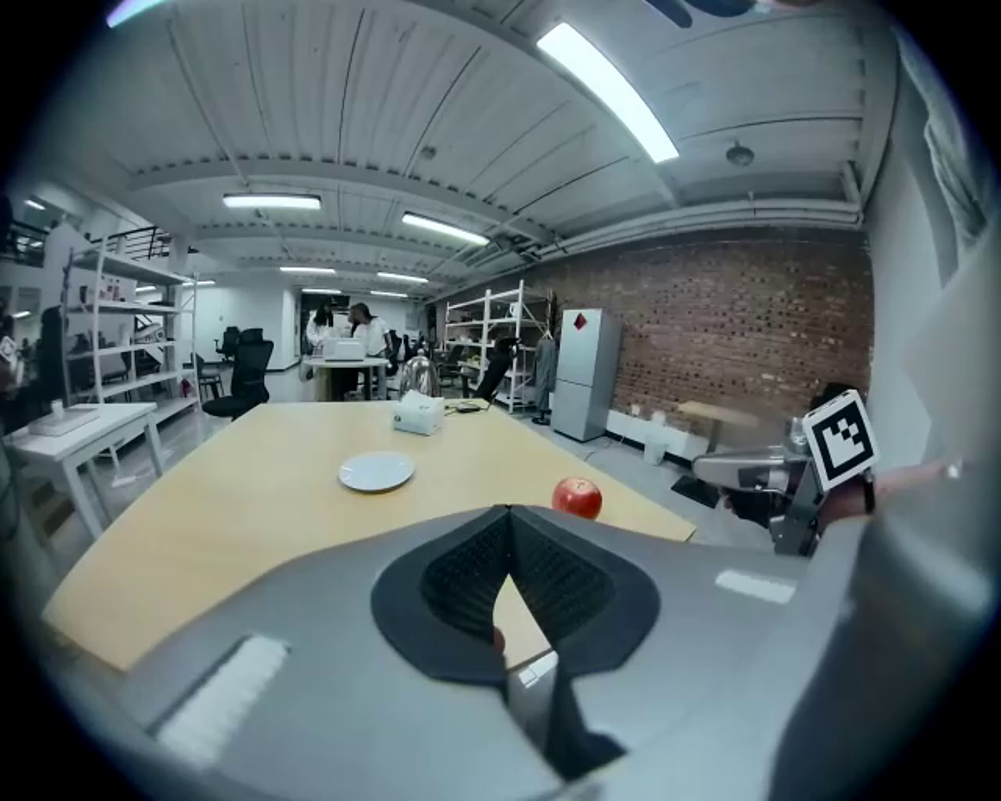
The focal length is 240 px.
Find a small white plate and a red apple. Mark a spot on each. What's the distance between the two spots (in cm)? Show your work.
Small white plate: at (379, 471), depth ≈ 43.5 cm
Red apple: at (579, 498), depth ≈ 32.4 cm
Difference in the image plane ≈ 36.5 cm
Depth difference = 43.5 - 32.4 = 11.1 cm
Straight-line distance = sqrt(difference in the image plane^2 + depth difference^2) = sqrt(36.5^2 + 11.1^2) = 38.2 cm
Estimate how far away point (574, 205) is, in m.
2.392
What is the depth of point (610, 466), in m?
2.122
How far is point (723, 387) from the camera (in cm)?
185.6
